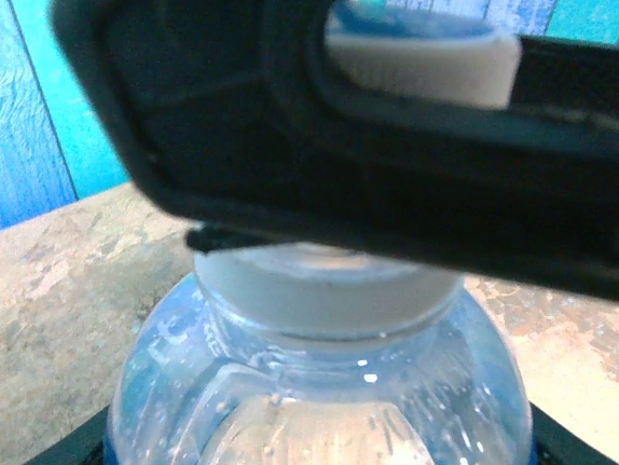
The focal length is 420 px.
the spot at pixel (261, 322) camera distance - 70 mm
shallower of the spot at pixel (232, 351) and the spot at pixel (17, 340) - the spot at pixel (232, 351)
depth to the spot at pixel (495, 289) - 417 mm
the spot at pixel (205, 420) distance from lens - 63 mm
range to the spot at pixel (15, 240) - 432 mm
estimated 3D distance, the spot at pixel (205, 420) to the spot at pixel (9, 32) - 475 mm
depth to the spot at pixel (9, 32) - 394 mm
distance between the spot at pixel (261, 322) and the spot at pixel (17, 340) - 357 mm
